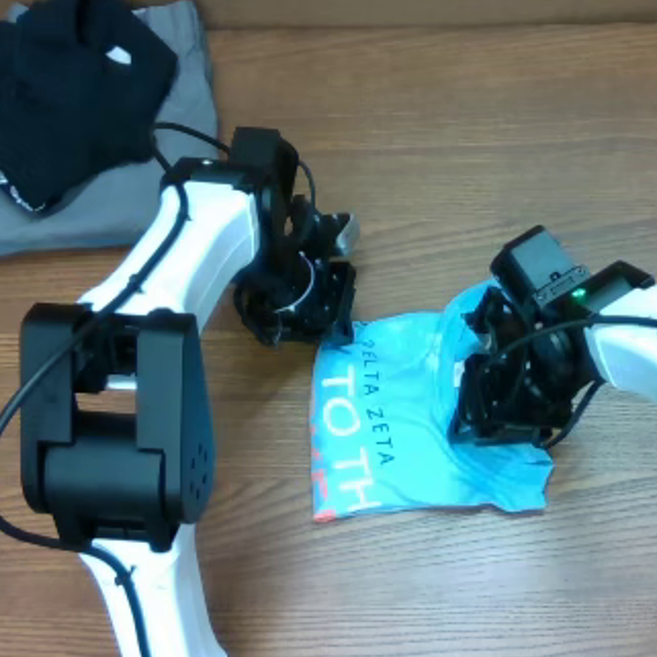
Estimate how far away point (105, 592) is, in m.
0.58
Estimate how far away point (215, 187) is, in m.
0.67
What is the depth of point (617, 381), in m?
0.65
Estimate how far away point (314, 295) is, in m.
0.83
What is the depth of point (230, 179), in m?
0.68
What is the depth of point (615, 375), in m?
0.64
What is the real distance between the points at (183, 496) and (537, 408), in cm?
34.6
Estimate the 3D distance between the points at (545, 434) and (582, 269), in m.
0.17
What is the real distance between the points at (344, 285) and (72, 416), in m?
0.35
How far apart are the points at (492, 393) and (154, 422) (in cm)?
34.1
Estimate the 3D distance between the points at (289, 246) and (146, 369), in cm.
31.1
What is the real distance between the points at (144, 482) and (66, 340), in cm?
8.8
